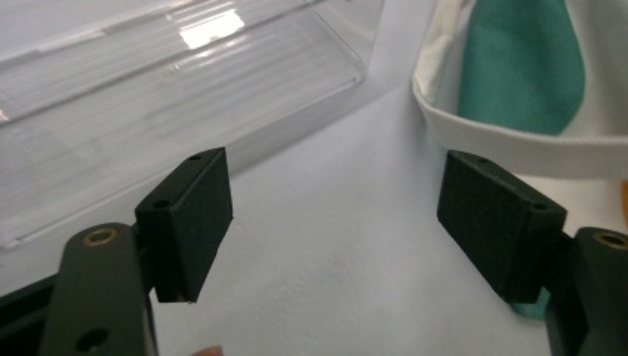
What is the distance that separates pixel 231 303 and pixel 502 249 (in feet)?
0.420

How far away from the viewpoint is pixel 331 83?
0.234m

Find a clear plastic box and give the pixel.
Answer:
[171,95]

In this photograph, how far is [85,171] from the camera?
0.629 ft

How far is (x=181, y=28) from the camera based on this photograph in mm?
256

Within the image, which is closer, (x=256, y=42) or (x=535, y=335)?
(x=535, y=335)

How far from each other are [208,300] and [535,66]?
0.701 ft

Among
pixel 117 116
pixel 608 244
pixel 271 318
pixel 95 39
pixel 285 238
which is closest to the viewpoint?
pixel 608 244

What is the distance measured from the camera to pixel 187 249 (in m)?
0.077

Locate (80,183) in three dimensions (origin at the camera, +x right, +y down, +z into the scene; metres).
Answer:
(-0.137, 0.003, 0.188)

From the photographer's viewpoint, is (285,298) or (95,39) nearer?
(285,298)

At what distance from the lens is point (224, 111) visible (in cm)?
21.8

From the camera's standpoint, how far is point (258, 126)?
0.701ft

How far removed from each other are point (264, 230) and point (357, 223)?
2.09 inches

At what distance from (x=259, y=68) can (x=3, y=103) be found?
6.73 inches

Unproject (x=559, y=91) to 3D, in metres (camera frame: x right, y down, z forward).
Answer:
(0.129, -0.046, 0.168)

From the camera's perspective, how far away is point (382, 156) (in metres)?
0.208

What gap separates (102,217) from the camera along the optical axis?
17.9 cm
